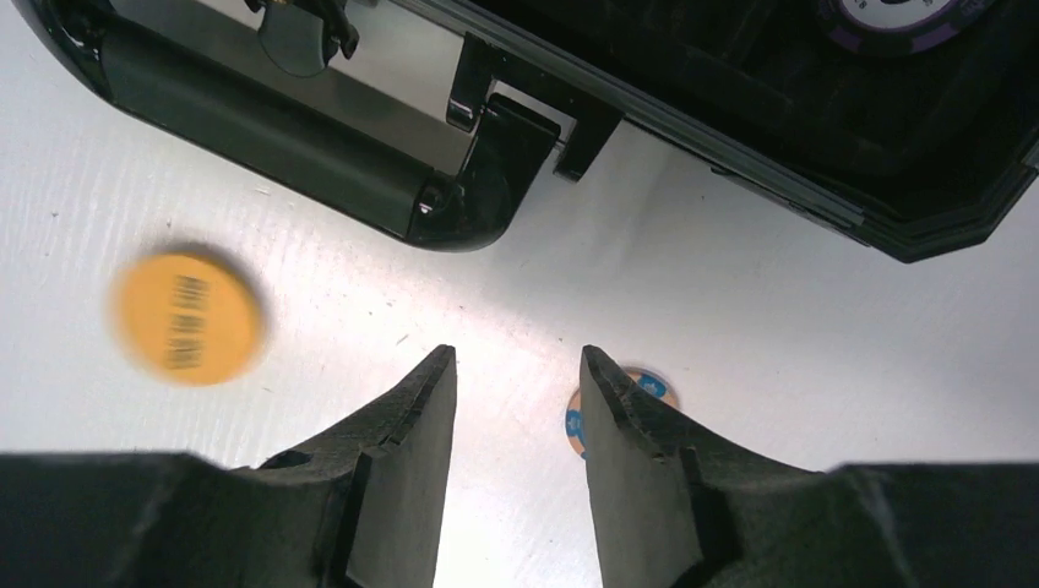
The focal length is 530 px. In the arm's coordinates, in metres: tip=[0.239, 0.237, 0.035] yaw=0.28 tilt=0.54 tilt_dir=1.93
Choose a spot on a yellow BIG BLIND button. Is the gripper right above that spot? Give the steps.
Yellow BIG BLIND button: at (189, 319)
Where the gripper would land: (523, 314)
Error right in the image ≈ -0.113 m
Error up in the image ≈ -0.003 m
Image right, in the arm's axes = (cos(yaw), sin(yaw)) = (cos(0.28), sin(0.28)) = (0.961, 0.276)
Image up, in the arm's axes = (-sin(yaw), cos(yaw)) = (-0.276, 0.961)
Move = error right × image right + error up × image up = -0.113 × (0.961, 0.276) + (-0.003) × (-0.276, 0.961) = (-0.108, -0.034) m
New position = tip + move = (0.239, 0.237) + (-0.108, -0.034) = (0.131, 0.203) m
Distance to move = √((-0.108)² + (-0.034)²) = 0.113 m
Lined up (within 0.02 m)? 0.113 ≥ 0.02, so no
